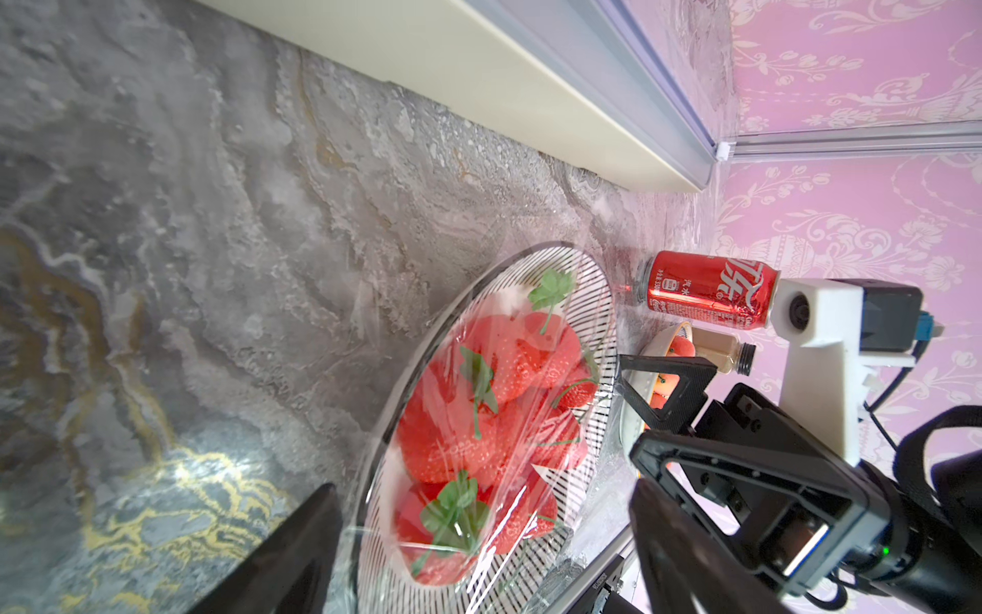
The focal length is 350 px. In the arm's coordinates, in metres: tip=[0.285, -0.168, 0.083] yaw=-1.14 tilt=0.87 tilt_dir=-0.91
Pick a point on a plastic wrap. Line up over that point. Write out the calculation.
Plastic wrap: pixel (482, 463)
Where the gripper would land: (354, 399)
Error right in the picture ≈ 0.029 m
Error up in the picture ≈ -0.025 m
Picture right, in the arm's axes = (cos(yaw), sin(yaw)) = (cos(-1.14), sin(-1.14)) = (0.418, -0.909)
Picture up, in the arm's axes = (-sin(yaw), cos(yaw)) = (0.909, 0.418)
Move = error right * picture right + error up * picture up = 0.029 * (0.418, -0.909) + (-0.025) * (0.909, 0.418) = (-0.011, -0.037) m
Goal = tip + move = (0.285, -0.168) + (-0.011, -0.037) = (0.274, -0.205) m
Distance to move = sqrt((-0.011)^2 + (-0.037)^2) = 0.039 m
Lined up already (within 0.02 m)? 0.039 >= 0.02, so no
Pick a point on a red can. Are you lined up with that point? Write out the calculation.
Red can: pixel (707, 288)
Where the gripper would land: (354, 399)
Error right in the picture ≈ 0.337 m
Error up in the picture ≈ -0.014 m (measured in the arm's xy plane; from this camera angle, the point appears above the landing spot)
Picture right, in the arm's axes = (cos(yaw), sin(yaw)) = (cos(-1.14), sin(-1.14)) = (0.418, -0.909)
Picture up, in the arm's axes = (-sin(yaw), cos(yaw)) = (0.909, 0.418)
Move = error right * picture right + error up * picture up = 0.337 * (0.418, -0.909) + (-0.014) * (0.909, 0.418) = (0.128, -0.312) m
Goal = tip + move = (0.285, -0.168) + (0.128, -0.312) = (0.413, -0.480) m
Distance to move = sqrt(0.128^2 + (-0.312)^2) = 0.337 m
Lined up (within 0.02 m)? 0.337 >= 0.02, so no
